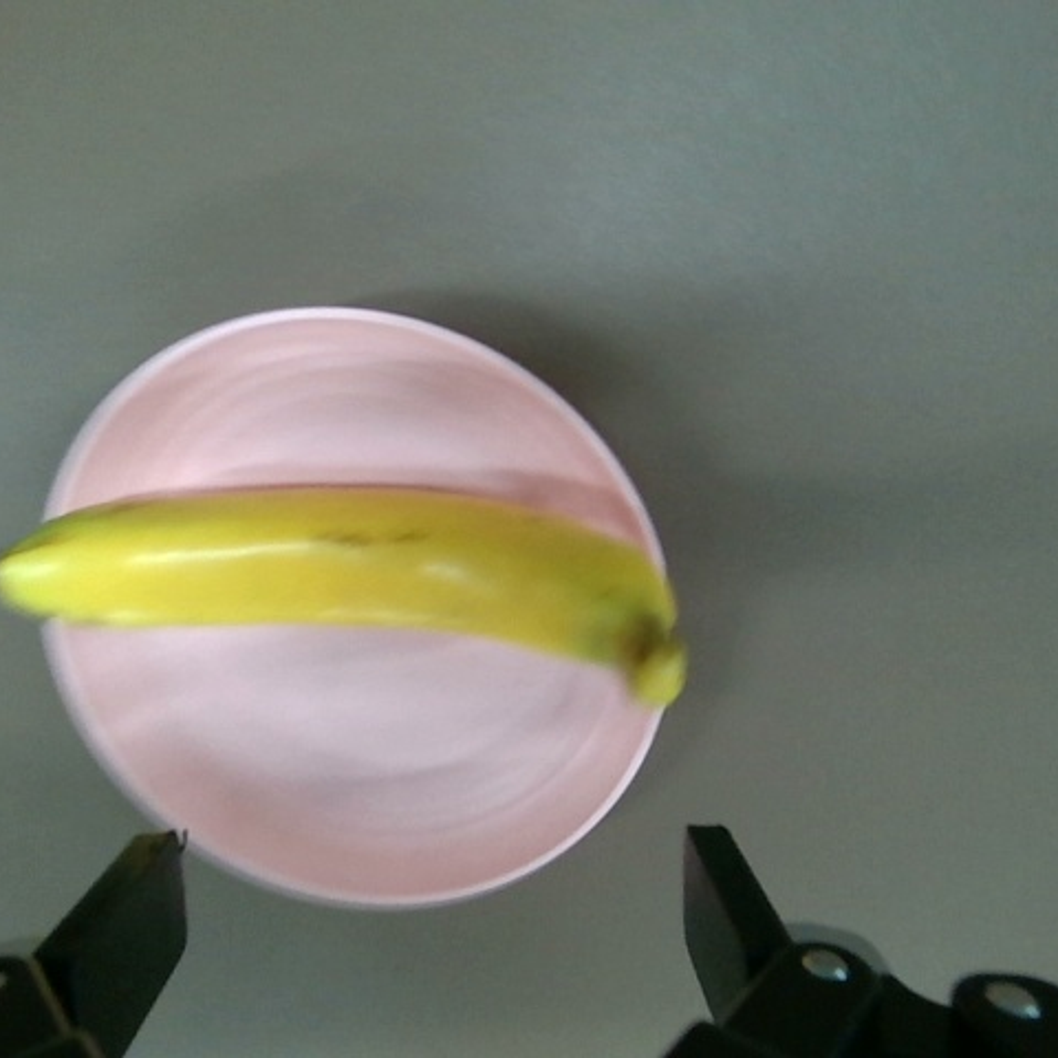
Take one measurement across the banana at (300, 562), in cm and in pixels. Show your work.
Actual size ≈ 17.0 cm
Edges: (43, 525), (676, 617)
Size in the image = √((676 − 43)² + (617 − 525)²) = 640 px
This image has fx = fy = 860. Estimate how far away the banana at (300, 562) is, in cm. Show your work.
Distance from the camera = focal length × actual size ÷ size in the image = 860 × 17.0 ÷ 640 = 22.8 cm
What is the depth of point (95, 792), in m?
0.328
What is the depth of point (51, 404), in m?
0.282
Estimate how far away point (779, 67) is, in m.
0.228
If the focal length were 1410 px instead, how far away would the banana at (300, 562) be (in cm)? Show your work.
Distance from the camera = focal length × actual size ÷ size in the image = 1410 × 17.0 ÷ 640 = 37.5 cm
